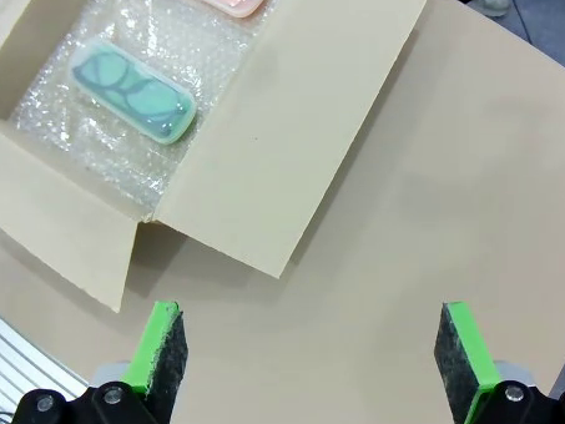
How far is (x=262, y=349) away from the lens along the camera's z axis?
457mm

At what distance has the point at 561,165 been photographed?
45.3cm

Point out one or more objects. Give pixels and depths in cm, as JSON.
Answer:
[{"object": "bubble wrap", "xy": [71, 100], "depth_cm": 46.6}, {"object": "teal case", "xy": [134, 95], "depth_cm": 44.8}, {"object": "cardboard box", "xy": [296, 144], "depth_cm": 40.4}]

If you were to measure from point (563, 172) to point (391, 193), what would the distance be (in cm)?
21.4

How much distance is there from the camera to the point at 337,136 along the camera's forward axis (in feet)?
1.364

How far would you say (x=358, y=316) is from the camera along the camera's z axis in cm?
45.4

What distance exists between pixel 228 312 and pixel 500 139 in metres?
0.352

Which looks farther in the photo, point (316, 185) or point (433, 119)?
point (433, 119)

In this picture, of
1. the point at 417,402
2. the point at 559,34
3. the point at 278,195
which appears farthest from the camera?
the point at 559,34

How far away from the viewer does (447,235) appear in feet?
1.490

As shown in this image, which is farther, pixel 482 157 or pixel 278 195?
pixel 482 157

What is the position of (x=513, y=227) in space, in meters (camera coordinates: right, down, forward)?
(0.253, 0.018, 0.451)

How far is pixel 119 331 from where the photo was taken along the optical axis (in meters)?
0.466

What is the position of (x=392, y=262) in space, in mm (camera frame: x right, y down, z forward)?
(113, 53, 455)

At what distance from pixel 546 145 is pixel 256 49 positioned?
13.56 inches

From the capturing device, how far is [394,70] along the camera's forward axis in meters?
0.468

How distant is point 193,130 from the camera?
0.460 meters

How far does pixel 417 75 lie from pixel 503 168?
0.142 metres
